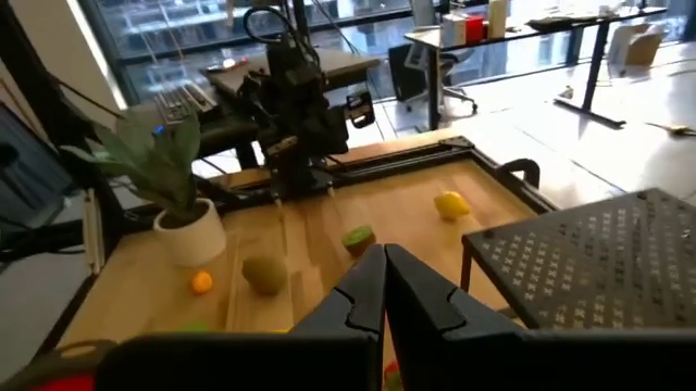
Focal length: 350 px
Point <519, 83>: how much farther than the kiwi at pixel <263, 270>? No need to be exact. ~11 feet
What is the distance between the camera and point <606, 124>? No need to be exact. ~9 feet
Less than 1 foot from the camera: is that where point <202, 267> is? no
Depth reading at point <24, 125>? No need to be exact. ~9 feet
Give me the range from the camera to point <98, 80>. No need to be exact. ~10 feet
Which of point <276, 51> and point <79, 100> is at the front, depth-wise? point <276, 51>
